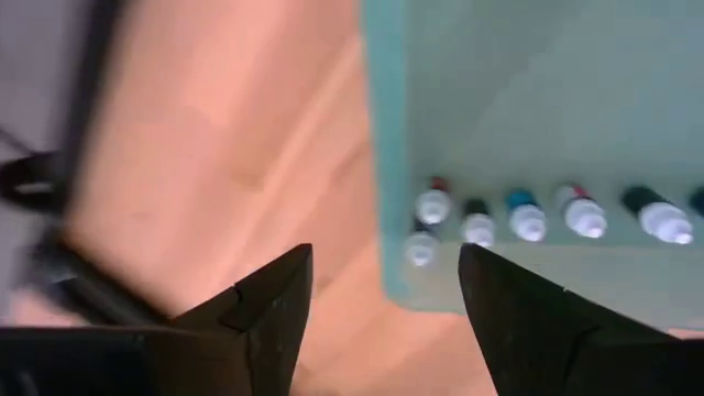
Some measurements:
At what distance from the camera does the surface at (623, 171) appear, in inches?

8.4in

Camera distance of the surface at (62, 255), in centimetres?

36.6cm

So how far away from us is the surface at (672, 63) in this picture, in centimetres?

18.9cm

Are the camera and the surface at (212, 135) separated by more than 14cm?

yes

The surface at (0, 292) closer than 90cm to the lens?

yes

